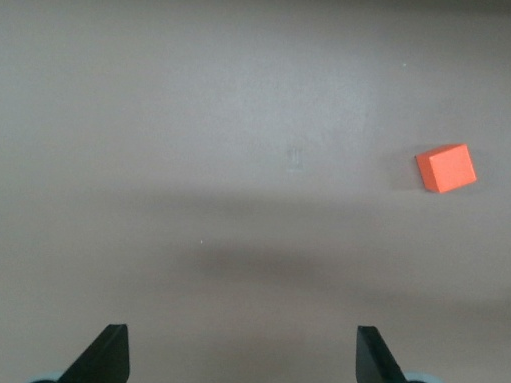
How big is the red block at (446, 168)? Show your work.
Actual size ≈ 5.4 cm
Edges: (440, 147), (453, 188)
Size in pixels = √((453 - 440)² + (188 - 147)²) = 43 px
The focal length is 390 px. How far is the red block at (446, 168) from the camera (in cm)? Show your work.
Distance = focal length · actual size / size in pixels = 390 · 5.4 / 43 = 49.0 cm
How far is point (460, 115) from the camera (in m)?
0.523
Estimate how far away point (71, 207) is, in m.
0.547
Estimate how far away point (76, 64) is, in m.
0.524
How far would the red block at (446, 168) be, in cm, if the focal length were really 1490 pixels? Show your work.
Distance = focal length · actual size / size in pixels = 1490 · 5.4 / 43 = 187.1 cm
